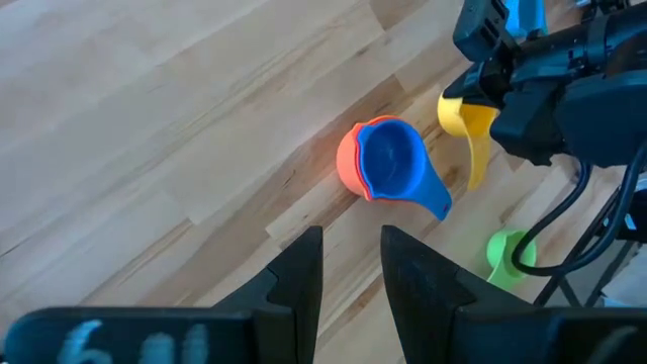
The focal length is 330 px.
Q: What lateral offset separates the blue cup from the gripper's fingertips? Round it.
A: 7 cm to the right
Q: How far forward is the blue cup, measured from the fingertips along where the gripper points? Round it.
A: 24 cm
